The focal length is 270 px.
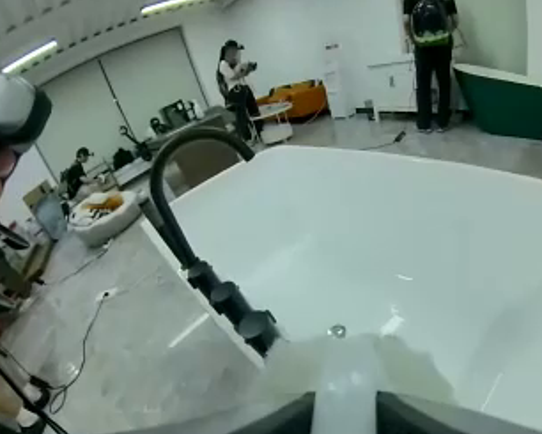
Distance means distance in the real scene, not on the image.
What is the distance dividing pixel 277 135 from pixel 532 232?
3.69 meters

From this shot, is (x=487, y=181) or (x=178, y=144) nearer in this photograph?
(x=178, y=144)

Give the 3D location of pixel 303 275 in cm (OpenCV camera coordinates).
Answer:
(14.1, 26.0, 117.1)

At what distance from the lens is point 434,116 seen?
2.65 m

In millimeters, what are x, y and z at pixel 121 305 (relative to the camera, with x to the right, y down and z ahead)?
(-1072, 574, 1785)

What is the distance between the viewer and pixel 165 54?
5.46 meters

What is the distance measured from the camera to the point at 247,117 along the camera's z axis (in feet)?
13.33

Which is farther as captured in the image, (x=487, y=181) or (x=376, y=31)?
(x=376, y=31)

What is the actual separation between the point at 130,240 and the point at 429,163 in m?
2.85

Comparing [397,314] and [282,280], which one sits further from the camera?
[282,280]

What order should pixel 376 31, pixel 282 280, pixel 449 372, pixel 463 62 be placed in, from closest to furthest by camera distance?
pixel 449 372, pixel 282 280, pixel 463 62, pixel 376 31

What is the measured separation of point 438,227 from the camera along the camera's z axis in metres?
0.73

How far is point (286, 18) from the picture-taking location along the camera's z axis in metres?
4.37

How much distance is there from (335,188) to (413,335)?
25.45 inches

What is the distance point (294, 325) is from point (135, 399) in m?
0.87

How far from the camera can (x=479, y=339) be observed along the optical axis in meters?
0.58

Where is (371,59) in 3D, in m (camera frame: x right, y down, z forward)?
(1.308, -2.342, 3.484)

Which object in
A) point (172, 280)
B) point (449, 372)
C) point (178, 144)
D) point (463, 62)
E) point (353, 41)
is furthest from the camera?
point (353, 41)

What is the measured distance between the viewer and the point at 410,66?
8.740ft

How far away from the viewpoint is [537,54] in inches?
67.78

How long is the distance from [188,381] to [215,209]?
0.77 metres

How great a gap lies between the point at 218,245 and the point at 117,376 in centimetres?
90.9

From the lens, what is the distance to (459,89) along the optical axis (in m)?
2.51
